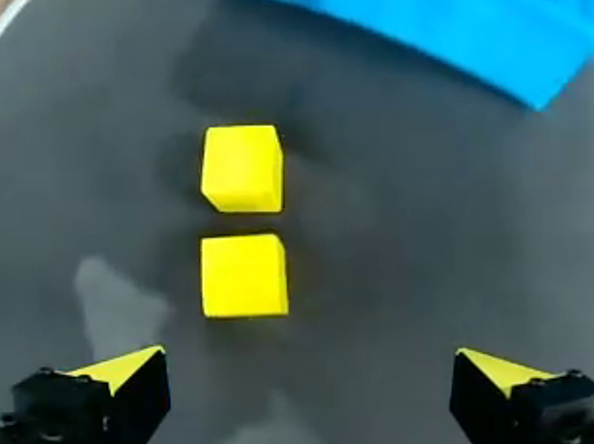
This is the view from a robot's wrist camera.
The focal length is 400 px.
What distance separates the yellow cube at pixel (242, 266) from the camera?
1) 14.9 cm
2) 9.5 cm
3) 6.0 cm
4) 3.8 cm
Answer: 1
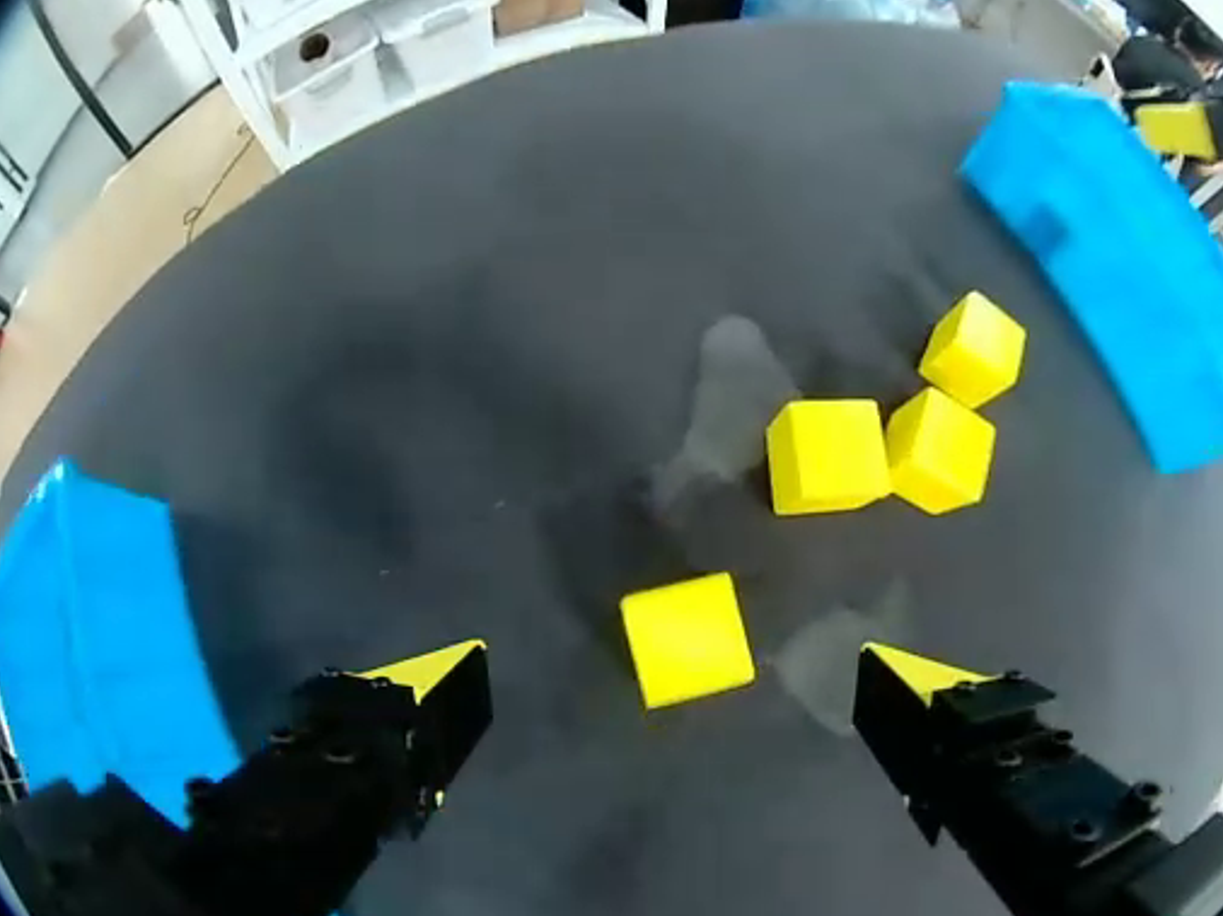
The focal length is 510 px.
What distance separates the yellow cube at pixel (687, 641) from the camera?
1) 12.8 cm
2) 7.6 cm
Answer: 1
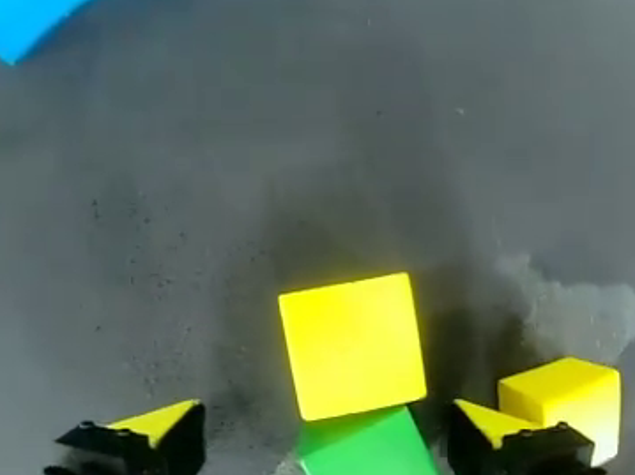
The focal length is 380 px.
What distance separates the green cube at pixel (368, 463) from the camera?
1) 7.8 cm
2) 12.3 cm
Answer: 1
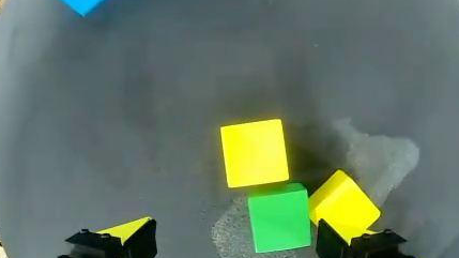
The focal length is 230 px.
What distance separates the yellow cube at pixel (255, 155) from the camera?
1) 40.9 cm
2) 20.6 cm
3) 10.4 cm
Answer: 3
